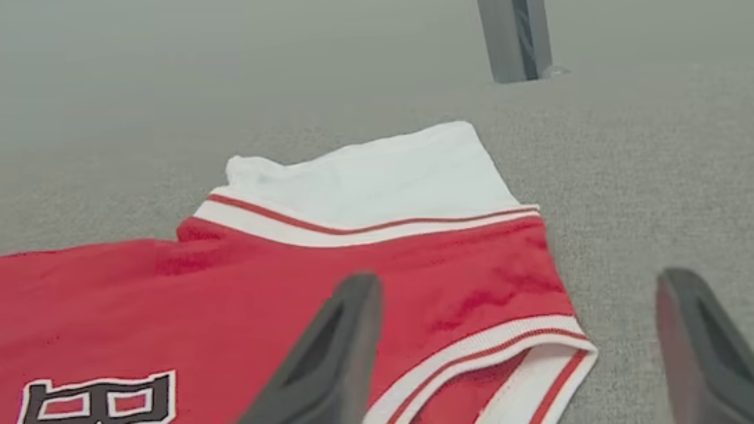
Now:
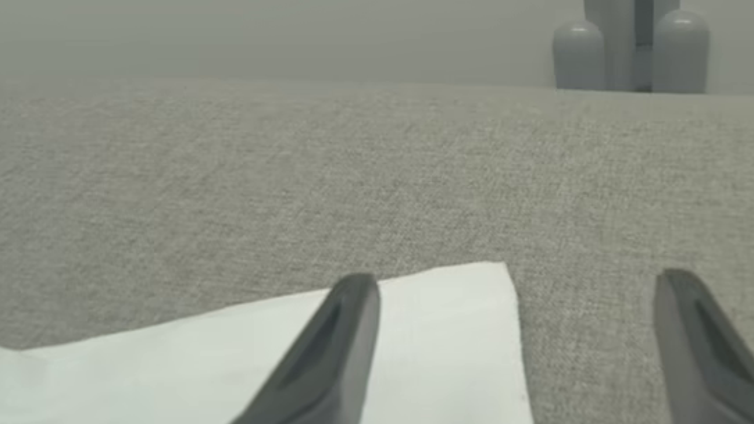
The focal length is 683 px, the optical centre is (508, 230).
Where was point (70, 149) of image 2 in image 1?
[174, 137]
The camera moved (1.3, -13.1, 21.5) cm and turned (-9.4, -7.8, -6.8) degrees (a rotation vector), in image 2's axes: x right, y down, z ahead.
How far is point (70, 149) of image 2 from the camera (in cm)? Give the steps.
Match in image 1: (174, 137)
Lens distortion: small
Without the rotation = (174, 137) rotated by (9.4, 7.8, 6.8) degrees = (291, -6)
Parallax in x = 291 - 70 = 221 px
Pixels from centre = 291 - 508 = -217 px
Depth = (focal length * move right - pixels from centre * move ahead) / parallax = (683 * 1.3 - (-217) * 21.5) / 221 = (887.9 - (-4665.5)) / 221 = 5553.4 / 221 = 25.1 cm
